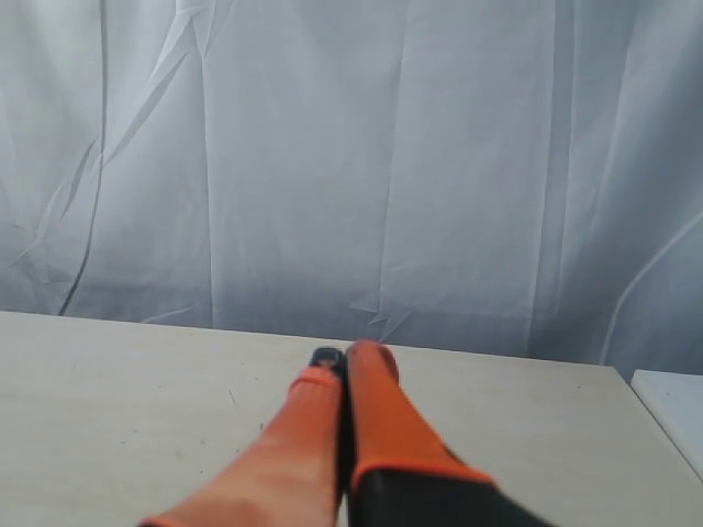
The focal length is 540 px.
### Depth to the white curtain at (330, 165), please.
71.6 cm.

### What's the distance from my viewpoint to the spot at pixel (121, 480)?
48.5 cm.

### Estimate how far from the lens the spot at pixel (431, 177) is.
71.5 cm.

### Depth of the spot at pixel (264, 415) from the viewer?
58.1 cm.

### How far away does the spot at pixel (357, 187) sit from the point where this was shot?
72.6 cm.

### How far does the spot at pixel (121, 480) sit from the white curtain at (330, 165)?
42.7 cm.

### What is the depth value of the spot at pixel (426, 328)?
80.3 cm.

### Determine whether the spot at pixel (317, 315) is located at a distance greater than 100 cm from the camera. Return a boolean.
False

